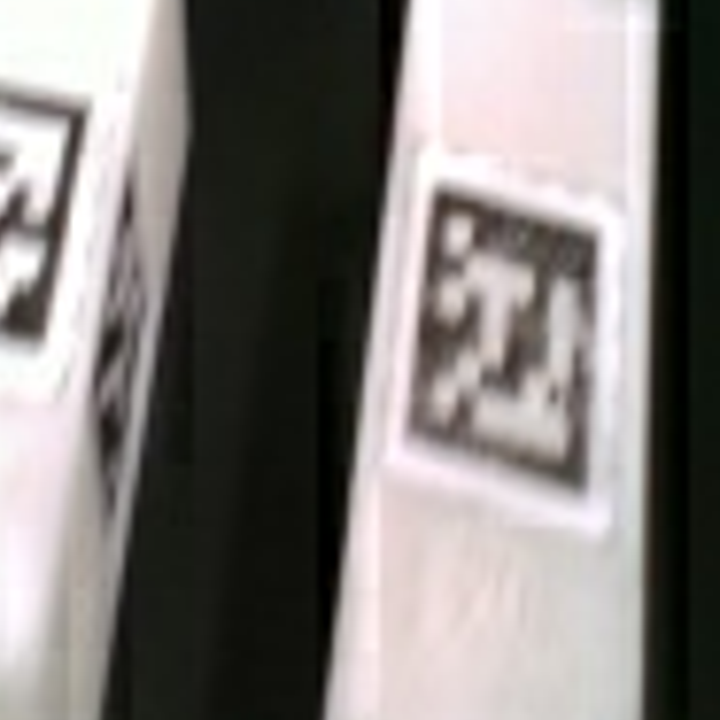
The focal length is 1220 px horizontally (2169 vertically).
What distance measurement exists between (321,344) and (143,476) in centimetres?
2.6

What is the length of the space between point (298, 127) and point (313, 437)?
0.097 ft

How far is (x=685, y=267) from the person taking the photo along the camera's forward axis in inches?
6.83

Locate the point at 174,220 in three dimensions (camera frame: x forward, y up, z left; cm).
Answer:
(17.1, 1.1, 2.6)

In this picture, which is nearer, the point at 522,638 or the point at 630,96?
the point at 522,638

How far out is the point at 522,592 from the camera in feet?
0.41

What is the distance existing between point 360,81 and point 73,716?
7.1 centimetres

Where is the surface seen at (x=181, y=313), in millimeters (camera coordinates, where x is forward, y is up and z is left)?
(167, 4, 24)

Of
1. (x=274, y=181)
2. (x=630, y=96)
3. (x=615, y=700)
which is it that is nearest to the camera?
(x=615, y=700)

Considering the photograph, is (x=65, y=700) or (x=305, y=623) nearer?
(x=65, y=700)

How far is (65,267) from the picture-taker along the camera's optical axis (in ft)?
0.44

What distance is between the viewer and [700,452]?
0.16 m

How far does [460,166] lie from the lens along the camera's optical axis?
0.460ft

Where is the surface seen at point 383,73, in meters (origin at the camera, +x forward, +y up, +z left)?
(0.181, 0.024, -0.003)

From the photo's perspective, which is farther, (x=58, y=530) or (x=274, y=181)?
(x=274, y=181)

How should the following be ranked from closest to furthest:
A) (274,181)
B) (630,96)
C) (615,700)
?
(615,700), (630,96), (274,181)

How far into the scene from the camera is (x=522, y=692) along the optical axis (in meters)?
0.12

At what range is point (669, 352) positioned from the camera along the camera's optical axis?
0.554 feet

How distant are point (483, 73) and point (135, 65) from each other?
0.135 feet

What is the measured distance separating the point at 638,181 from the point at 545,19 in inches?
0.66

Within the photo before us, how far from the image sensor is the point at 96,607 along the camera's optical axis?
14.2cm

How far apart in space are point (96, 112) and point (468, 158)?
43 mm

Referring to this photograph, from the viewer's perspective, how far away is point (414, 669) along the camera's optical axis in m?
0.12
